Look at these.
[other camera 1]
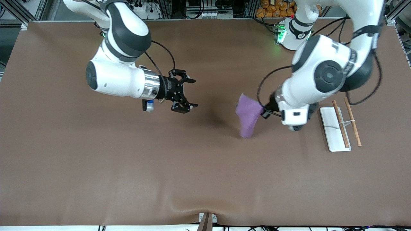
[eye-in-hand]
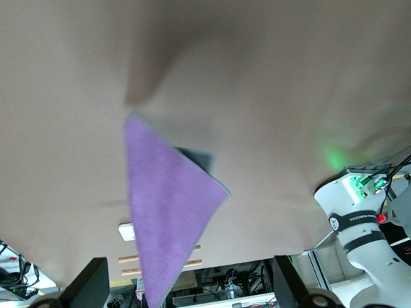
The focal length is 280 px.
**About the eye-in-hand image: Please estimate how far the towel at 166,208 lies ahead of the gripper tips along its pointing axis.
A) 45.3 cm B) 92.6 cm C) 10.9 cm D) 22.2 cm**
D

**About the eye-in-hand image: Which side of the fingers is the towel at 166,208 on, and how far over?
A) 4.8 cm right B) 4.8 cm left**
B

